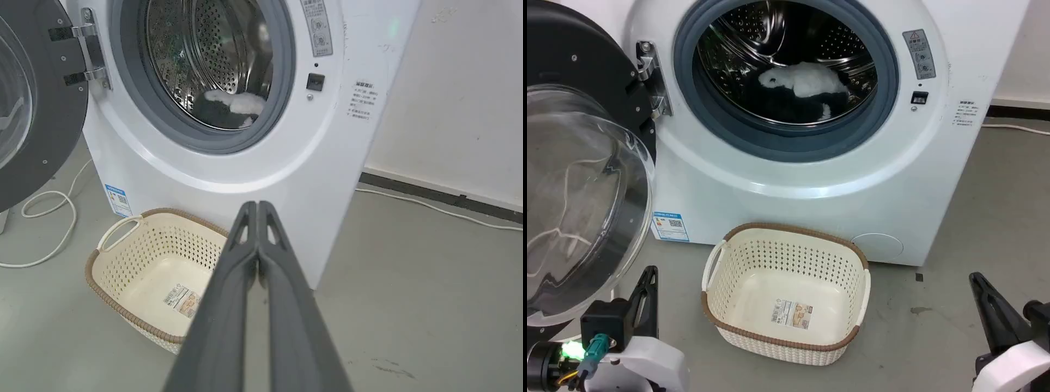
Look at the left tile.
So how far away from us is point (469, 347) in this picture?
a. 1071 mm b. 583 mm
b
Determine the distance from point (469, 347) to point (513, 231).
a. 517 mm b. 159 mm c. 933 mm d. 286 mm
a
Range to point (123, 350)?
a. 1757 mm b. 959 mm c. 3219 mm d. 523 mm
d
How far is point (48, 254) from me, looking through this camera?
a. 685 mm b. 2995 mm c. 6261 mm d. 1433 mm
a
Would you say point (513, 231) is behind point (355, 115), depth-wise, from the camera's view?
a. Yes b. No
a
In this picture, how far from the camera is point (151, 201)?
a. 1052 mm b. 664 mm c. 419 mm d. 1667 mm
b
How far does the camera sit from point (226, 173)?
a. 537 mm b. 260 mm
a
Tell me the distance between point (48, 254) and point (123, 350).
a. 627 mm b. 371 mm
b
